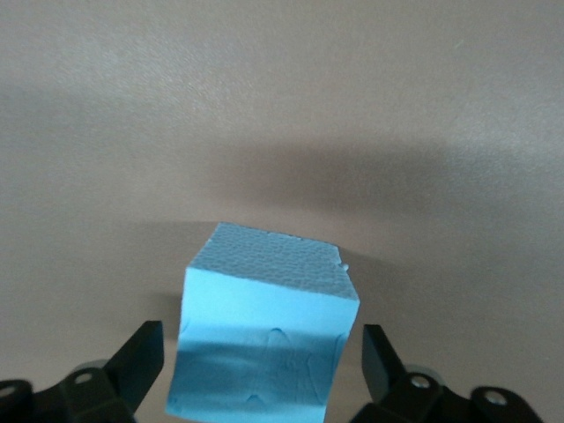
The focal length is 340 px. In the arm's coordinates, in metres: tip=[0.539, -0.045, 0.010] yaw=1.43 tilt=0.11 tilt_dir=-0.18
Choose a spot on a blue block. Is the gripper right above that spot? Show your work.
Blue block: at (264, 335)
Spot straight below the gripper: (263, 344)
Offset right in the picture ≈ 0.004 m
Offset up in the picture ≈ 0.029 m
Picture right, in the arm's axes = (cos(yaw), sin(yaw)) = (cos(1.43), sin(1.43)) = (0.140, 0.990)
Picture up, in the arm's axes = (-sin(yaw), cos(yaw)) = (-0.990, 0.140)
Move = offset right * picture right + offset up * picture up = 0.004 * (0.140, 0.990) + 0.029 * (-0.990, 0.140) = (-0.028, 0.008) m
New position = tip + move = (0.539, -0.045) + (-0.028, 0.008) = (0.511, -0.037) m
Length of the move = sqrt((-0.028)^2 + 0.008^2) = 0.029 m
Lined up (within 0.02 m)? 0.029 >= 0.02, so no
